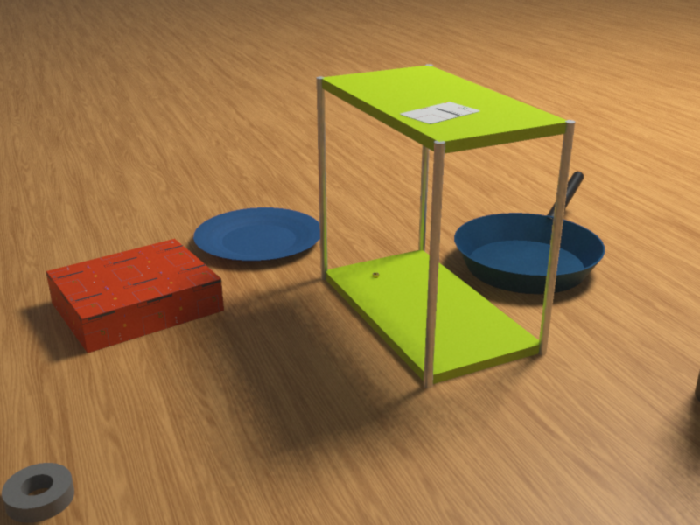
Input: How far away does the pan at 528,248 sit from the point where this was shot (centimetres)? Roughly is fine.
Output: Approximately 137 centimeters
Input: the depth at the box at 134,293 (centimetres)? Roughly is fine.
Output: Approximately 113 centimeters
Input: distance from camera to the plate at 257,234 (centimetres)? Roughly is fine.
Output: Approximately 143 centimeters
Input: What depth would a depth sensor at the camera report for the point at 122,309 (centimetres)? Roughly is fine.
Output: Approximately 110 centimeters
Input: What's the distance to the point at 66,303 from the camera position (centimetres)? Roughly is fine.
Output: Approximately 113 centimeters
